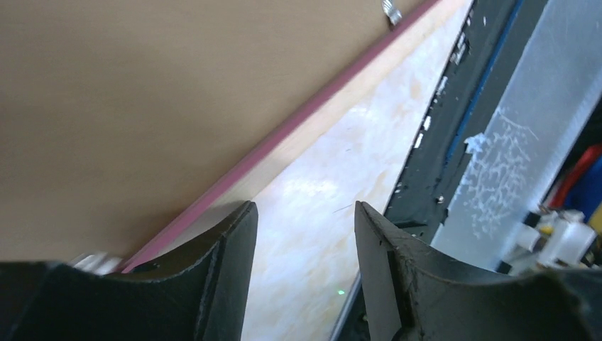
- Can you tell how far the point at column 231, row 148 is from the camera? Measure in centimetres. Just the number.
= 15
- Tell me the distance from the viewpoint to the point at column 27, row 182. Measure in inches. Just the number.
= 4
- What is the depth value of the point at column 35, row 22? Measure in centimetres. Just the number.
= 10
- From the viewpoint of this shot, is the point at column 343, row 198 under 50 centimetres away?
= Yes.
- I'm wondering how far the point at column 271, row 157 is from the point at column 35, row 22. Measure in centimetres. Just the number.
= 10
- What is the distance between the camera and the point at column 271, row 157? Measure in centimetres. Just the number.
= 16
